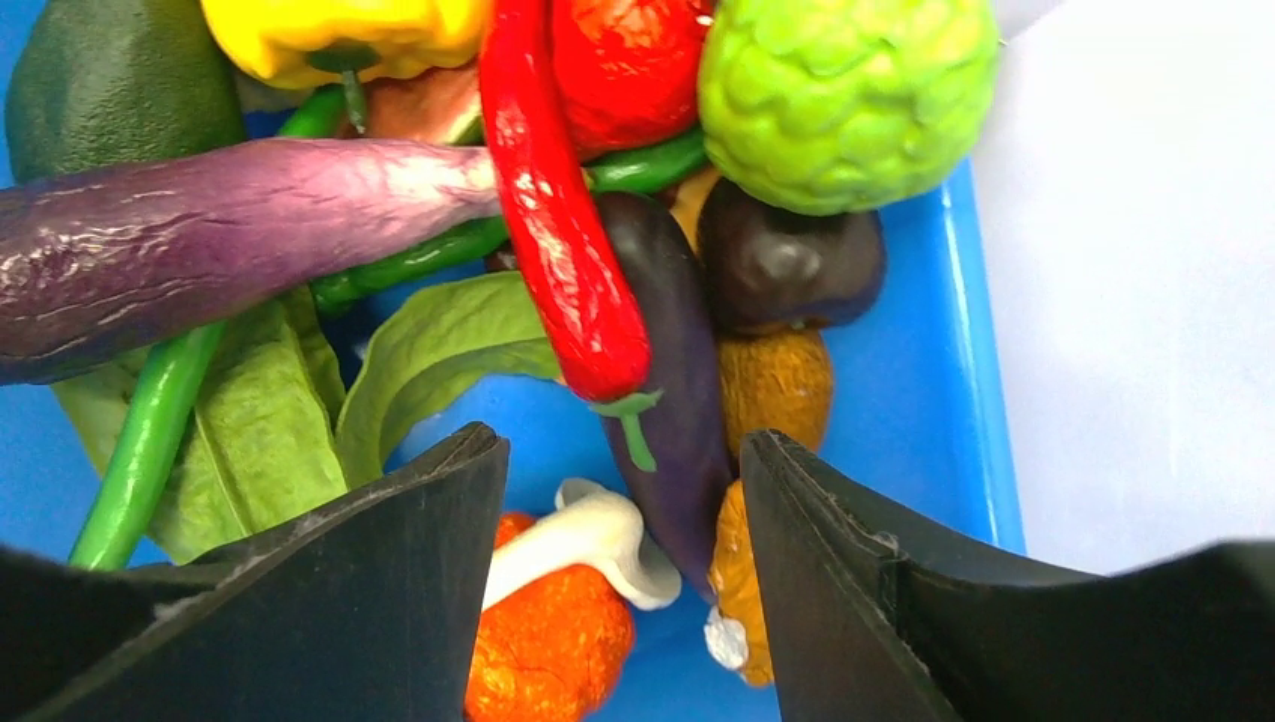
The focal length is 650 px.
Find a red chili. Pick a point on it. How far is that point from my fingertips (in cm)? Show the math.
Where the fingertips would meet: pixel (621, 438), depth ≈ 14.9 cm
Red chili: pixel (578, 285), depth ≈ 16.6 cm
Forward = object depth − fingertip depth = 16.6 − 14.9 = 1.7 cm
Right of the fingertips ≈ -1.1 cm
Down from the fingertips ≈ -3.7 cm
Distance = √(forward² + right² + down²) = √(1.7² + (-1.1)² + (-3.7)²) = 4.2 cm
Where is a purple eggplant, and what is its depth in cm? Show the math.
Position in the image: (148, 247)
Edges: (216, 151), (253, 305)
Span in the image = √((253 − 216)² + (305 − 151)²) = 158 px
Actual span ≈ 3.8 cm
Depth = focal length × actual span ÷ span in the image = 650 × 3.8 ÷ 158 = 15.6 cm
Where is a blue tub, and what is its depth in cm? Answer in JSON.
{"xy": [917, 439], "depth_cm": 21.8}
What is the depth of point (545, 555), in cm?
21.9
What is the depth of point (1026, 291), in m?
0.32
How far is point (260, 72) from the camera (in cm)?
17.9
